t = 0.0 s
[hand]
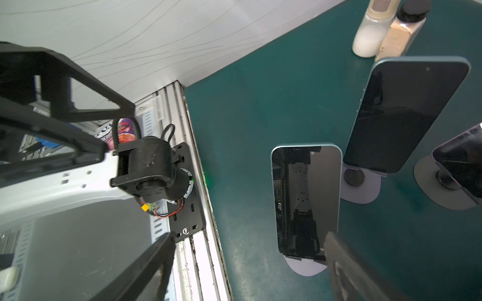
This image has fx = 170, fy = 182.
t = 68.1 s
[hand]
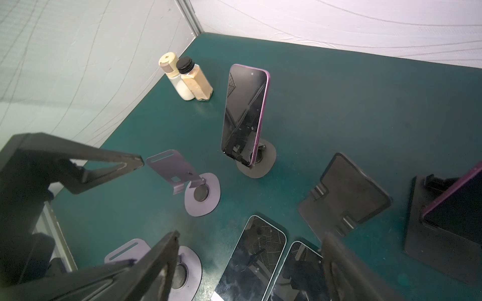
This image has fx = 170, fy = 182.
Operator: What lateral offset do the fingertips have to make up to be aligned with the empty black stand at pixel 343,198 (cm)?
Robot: Something like 12.1 cm right.
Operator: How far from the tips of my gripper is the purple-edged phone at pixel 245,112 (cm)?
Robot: approx 20.3 cm
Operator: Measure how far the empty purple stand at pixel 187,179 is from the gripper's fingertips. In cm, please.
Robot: I'd put it at 24.6 cm.
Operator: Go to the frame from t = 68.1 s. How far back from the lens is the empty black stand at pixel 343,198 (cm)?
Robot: Maybe 21.5 cm.
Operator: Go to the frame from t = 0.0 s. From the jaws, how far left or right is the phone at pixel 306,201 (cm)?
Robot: Roughly 6.6 cm right for the phone at pixel 306,201.
